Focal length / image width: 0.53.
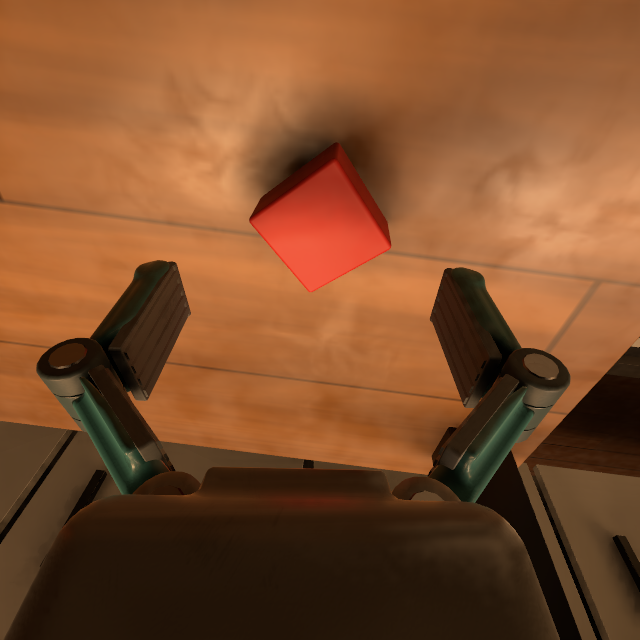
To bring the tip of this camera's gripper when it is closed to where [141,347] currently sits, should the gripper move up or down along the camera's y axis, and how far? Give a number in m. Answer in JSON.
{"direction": "down", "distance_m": 0.020}

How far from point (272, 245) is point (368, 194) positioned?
0.177 feet

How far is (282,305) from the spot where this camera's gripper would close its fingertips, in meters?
0.100

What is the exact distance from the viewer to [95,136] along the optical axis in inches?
6.90

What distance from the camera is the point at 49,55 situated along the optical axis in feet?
0.509

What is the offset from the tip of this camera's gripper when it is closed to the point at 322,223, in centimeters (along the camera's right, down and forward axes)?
(0.5, -3.3, 2.7)

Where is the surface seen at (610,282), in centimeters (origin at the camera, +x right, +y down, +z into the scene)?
(16.8, -2.2, 20.5)

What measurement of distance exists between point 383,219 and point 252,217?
0.217 feet

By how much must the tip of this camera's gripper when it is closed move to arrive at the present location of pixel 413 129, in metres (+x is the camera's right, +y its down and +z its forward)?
(0.047, -0.076, 0.027)

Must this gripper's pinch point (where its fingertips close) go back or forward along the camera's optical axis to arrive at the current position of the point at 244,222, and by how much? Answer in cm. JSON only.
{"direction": "forward", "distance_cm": 6.2}

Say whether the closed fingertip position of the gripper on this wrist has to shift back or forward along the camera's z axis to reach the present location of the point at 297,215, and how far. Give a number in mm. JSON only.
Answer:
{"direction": "forward", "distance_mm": 26}

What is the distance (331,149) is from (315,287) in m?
0.066

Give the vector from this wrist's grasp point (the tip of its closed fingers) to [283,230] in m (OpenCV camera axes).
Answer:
(-0.014, -0.031, 0.031)

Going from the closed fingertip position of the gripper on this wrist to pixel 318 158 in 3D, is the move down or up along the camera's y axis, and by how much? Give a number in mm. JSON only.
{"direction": "up", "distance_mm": 63}

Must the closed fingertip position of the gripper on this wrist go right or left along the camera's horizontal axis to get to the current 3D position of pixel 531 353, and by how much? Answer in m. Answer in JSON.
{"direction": "right", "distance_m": 0.060}

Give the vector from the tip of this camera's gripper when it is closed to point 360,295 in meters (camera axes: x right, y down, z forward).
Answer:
(0.029, -0.004, 0.088)

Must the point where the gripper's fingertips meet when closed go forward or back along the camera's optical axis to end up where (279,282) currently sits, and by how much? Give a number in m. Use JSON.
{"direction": "forward", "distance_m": 0.086}

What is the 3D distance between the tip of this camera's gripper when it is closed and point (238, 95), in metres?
0.099

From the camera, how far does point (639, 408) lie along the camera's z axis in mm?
1508

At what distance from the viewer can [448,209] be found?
18.5cm
